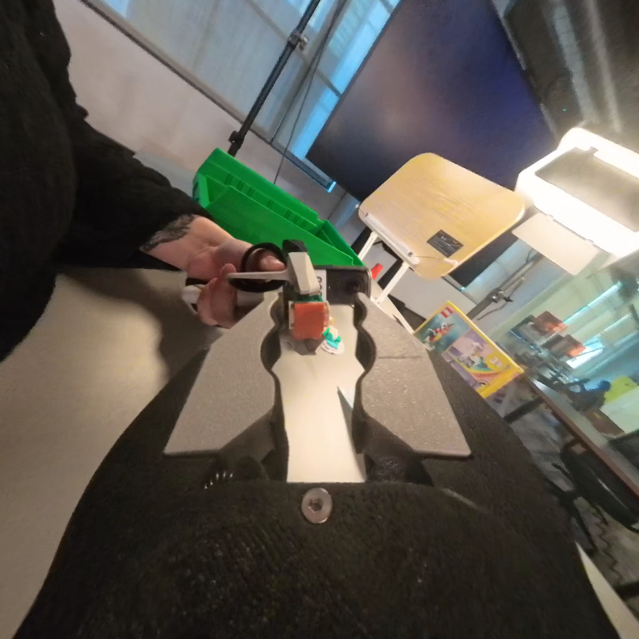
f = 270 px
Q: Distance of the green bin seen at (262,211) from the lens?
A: Looks like 15.2 inches.
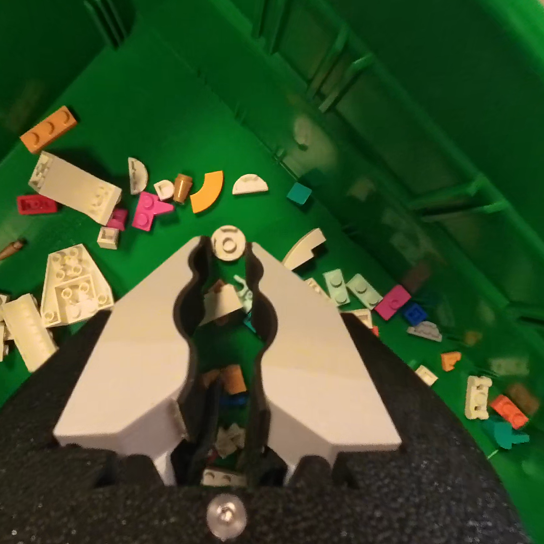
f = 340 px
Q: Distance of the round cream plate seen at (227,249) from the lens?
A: Looks like 5.8 inches.
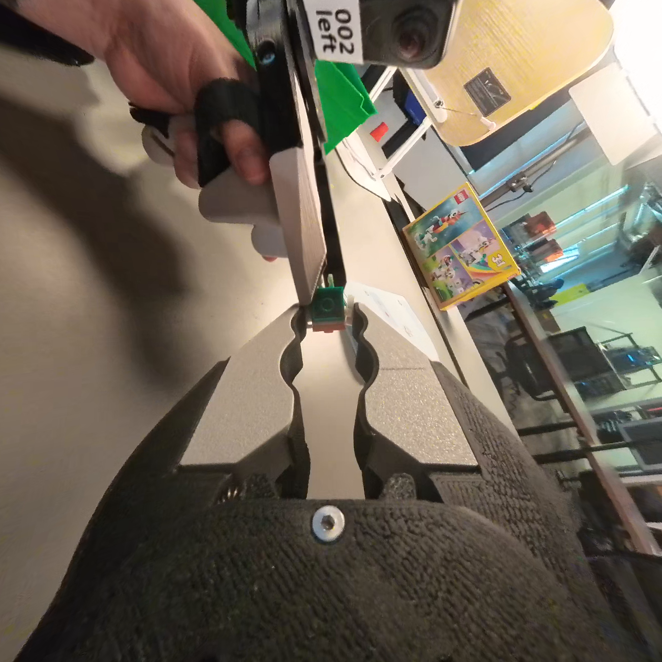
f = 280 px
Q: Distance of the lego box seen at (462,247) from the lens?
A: Looks like 20.2 inches.
